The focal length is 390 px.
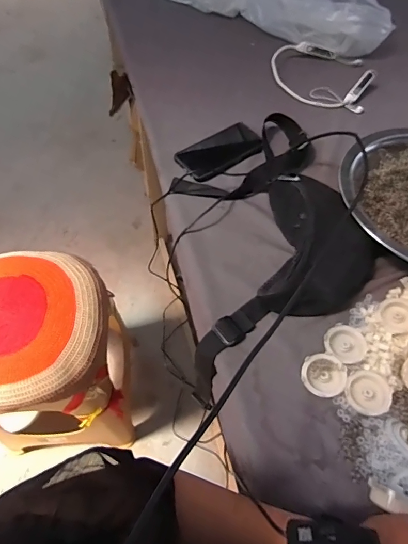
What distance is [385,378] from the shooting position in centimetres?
50.3

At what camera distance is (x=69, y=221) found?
58.07 inches

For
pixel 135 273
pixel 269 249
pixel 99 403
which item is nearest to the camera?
pixel 269 249

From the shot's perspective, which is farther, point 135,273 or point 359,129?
point 135,273

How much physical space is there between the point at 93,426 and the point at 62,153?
1091mm

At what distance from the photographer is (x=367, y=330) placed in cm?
53.8

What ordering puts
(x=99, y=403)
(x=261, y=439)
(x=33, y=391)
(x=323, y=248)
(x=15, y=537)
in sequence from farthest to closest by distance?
(x=99, y=403) → (x=33, y=391) → (x=323, y=248) → (x=261, y=439) → (x=15, y=537)

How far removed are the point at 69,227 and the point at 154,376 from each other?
654 mm

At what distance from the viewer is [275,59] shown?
880mm

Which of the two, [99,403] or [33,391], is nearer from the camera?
[33,391]

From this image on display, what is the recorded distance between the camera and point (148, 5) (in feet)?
3.244

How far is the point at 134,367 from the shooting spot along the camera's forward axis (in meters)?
1.213

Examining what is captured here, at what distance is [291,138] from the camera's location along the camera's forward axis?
0.737m

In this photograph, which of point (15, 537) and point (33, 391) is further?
point (33, 391)

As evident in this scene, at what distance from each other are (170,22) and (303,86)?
1.246 feet

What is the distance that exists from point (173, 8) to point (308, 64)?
1.288 feet

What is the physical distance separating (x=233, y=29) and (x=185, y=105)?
1.113 feet

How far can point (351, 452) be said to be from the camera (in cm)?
46.3

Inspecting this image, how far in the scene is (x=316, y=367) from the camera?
0.502 m

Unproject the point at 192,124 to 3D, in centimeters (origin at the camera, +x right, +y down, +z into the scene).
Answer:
(-2.2, -28.1, 74.3)

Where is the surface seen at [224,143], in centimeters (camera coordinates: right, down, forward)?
(3.9, -23.9, 72.8)

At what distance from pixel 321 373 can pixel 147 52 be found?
29.31 inches

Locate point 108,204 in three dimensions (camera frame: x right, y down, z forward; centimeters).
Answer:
(-36.3, -25.9, 149.3)
